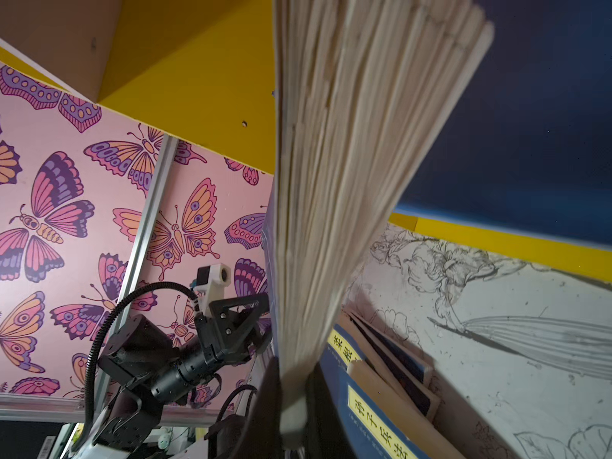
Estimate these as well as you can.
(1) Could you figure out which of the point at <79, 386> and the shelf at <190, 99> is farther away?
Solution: I think the point at <79, 386>.
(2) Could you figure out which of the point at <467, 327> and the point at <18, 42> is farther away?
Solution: I think the point at <467, 327>.
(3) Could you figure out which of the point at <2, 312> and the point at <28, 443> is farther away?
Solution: I think the point at <28, 443>.
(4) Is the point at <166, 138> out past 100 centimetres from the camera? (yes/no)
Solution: no
